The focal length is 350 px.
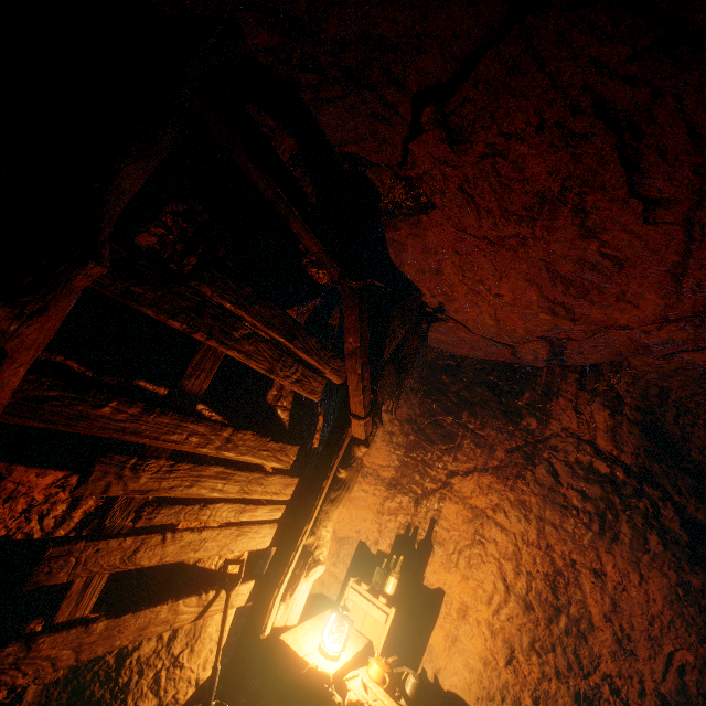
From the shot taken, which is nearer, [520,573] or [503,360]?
[520,573]

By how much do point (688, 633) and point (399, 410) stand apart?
12.8 feet

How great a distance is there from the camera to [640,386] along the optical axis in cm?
396

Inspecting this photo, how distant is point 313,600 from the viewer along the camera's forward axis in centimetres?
515

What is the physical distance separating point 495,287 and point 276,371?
87.2 inches

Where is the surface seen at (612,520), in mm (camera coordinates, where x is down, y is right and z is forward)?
(1907, 2964, 4027)

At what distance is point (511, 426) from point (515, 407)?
281 millimetres

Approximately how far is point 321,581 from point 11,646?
4156 millimetres

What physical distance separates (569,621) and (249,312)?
15.8 feet

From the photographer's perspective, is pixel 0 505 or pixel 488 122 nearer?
pixel 488 122

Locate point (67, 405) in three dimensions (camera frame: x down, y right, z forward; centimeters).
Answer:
(26, -139, 172)

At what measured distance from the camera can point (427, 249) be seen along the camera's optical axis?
3.44 meters

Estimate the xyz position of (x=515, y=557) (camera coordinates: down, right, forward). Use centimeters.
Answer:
(249, 198, 429)

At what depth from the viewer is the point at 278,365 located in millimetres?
2932

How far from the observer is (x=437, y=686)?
4.14 m

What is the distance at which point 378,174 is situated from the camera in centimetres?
275

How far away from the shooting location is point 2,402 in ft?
4.47

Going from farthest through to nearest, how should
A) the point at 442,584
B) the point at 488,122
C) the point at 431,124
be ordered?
the point at 442,584 > the point at 431,124 > the point at 488,122

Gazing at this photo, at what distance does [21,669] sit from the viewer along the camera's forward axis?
185cm

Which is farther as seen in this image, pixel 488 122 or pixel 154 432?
pixel 154 432

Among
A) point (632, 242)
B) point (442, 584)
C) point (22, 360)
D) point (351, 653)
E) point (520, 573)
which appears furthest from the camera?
point (442, 584)

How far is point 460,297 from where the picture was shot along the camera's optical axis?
3875mm

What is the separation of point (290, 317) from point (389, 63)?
1765 mm
